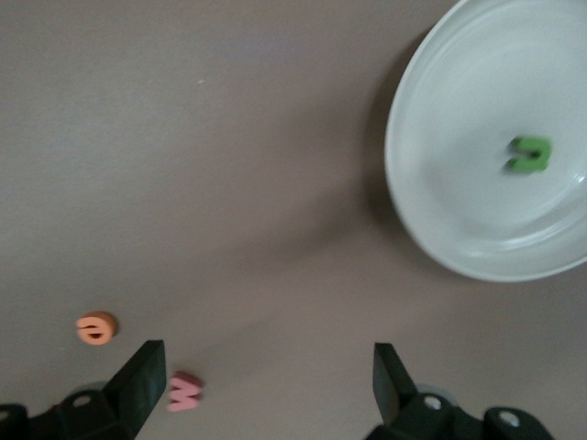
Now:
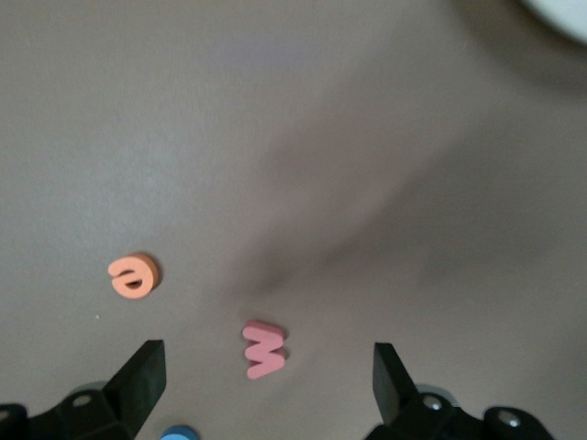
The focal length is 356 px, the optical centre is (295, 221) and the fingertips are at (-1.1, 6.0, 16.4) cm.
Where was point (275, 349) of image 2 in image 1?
[192, 395]
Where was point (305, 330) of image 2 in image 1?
[219, 383]
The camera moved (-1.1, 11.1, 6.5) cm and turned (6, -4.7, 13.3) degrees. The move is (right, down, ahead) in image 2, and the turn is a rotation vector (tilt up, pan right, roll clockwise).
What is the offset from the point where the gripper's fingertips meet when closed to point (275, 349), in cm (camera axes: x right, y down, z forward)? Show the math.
In image 1: (192, 395)
Lens distortion: small
Corrected for the turn = (192, 395) rotated by (-6, 4.7, -13.3) degrees = (266, 457)
Parallax in y = 457 - 349 = 108 px
Pixels from centre = 457 - 221 = 236 px
Depth = (focal length · move down - pixels from centre · move ahead) / parallax = (356 · 11.1 - 236 · 6.5) / 108 = (3951.6 - 1534) / 108 = 2417.6 / 108 = 22.4 cm
Right of the camera = (x - centre x) · depth / focal length = (275 - 295) · 22.4 / 356 = -1.3 cm
Down from the camera = (y - centre y) · depth / focal length = (349 - 221) · 22.4 / 356 = 8.1 cm
Offset = (right, down, depth) - fingertips = (-1.3, 8.1, 22.4) - (-1.1, 6.0, 16.4) = (-0.2, 2.1, 6.0) cm
Is that point where the fingertips would close? no
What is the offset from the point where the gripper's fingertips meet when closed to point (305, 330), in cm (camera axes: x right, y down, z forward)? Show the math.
In image 1: (219, 383)
Lens distortion: small
Corrected for the turn = (219, 383) rotated by (-6, 4.7, -13.3) degrees = (291, 439)
Parallax in y = 439 - 330 = 109 px
Pixels from centre = 439 - 221 = 218 px
Depth = (focal length · move down - pixels from centre · move ahead) / parallax = (356 · 11.1 - 218 · 6.5) / 109 = (3951.6 - 1417) / 109 = 2534.6 / 109 = 23.3 cm
Right of the camera = (x - centre x) · depth / focal length = (305 - 295) · 23.3 / 356 = 0.7 cm
Down from the camera = (y - centre y) · depth / focal length = (330 - 221) · 23.3 / 356 = 7.1 cm
Offset = (right, down, depth) - fingertips = (0.7, 7.1, 23.3) - (-1.1, 6.0, 16.4) = (1.8, 1.1, 6.9) cm
Is that point where the fingertips would close? no
